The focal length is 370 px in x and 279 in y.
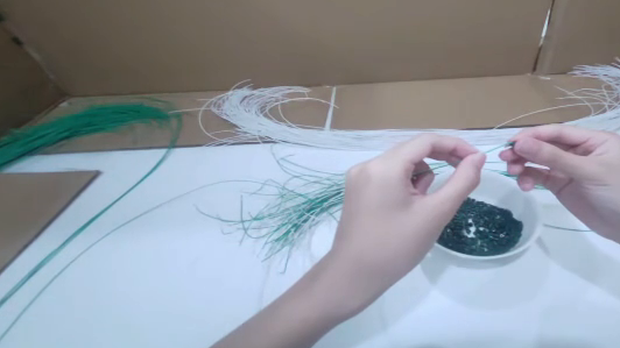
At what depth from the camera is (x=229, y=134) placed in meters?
0.547

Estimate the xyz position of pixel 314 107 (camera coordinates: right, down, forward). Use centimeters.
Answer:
(0.6, -13.6, 57.2)

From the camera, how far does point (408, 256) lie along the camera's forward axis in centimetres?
19.1

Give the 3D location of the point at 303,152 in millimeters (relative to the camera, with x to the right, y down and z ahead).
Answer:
(-6, -37, 491)

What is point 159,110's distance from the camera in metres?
0.625

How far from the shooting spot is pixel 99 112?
64.7cm

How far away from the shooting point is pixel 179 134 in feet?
1.870

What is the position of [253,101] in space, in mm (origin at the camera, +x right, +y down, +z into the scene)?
(-85, -148, 586)

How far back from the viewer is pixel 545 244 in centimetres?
32.5

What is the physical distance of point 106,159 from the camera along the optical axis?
22.12 inches

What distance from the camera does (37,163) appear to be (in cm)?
57.8

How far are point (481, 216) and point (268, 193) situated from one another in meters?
0.227

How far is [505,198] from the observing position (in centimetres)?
35.4
